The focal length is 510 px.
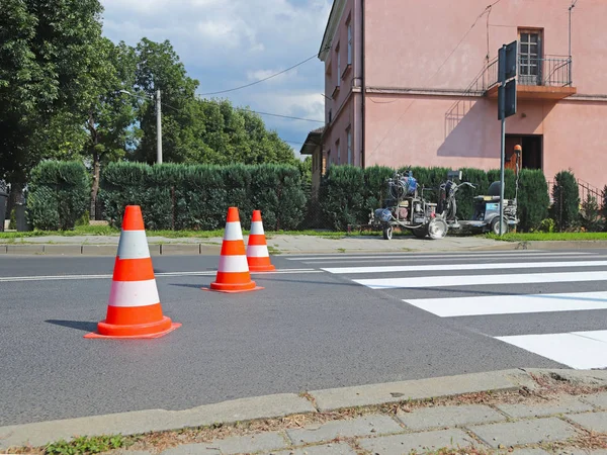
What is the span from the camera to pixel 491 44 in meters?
19.0

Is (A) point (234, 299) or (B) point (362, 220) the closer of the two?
(A) point (234, 299)

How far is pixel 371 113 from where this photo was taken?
1872 centimetres

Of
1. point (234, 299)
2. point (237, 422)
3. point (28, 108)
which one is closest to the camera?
point (237, 422)

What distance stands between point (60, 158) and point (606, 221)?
96.3 ft

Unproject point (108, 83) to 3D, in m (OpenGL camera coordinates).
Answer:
(-11.49, 8.51, -30.19)

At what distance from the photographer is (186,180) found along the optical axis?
1591cm

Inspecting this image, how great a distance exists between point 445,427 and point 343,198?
1402 cm

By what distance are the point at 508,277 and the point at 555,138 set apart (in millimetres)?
14750

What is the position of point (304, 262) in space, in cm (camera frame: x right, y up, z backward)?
(1, -61, -896)

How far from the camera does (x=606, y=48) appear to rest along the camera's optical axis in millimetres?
19422

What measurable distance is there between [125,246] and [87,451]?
226 cm

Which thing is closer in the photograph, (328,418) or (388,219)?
(328,418)

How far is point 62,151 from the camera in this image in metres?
30.9

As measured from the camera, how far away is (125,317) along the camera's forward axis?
4.00 m

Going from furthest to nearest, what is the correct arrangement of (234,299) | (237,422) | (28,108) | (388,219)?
(28,108) → (388,219) → (234,299) → (237,422)

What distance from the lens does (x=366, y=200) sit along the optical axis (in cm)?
1638

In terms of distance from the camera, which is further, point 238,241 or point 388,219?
point 388,219

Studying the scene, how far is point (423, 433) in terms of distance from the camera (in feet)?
7.48

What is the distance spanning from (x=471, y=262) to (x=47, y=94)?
550 inches

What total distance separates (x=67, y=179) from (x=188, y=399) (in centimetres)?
1408

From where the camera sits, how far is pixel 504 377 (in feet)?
9.47

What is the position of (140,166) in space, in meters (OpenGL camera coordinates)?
(-5.05, 1.89, -15.80)
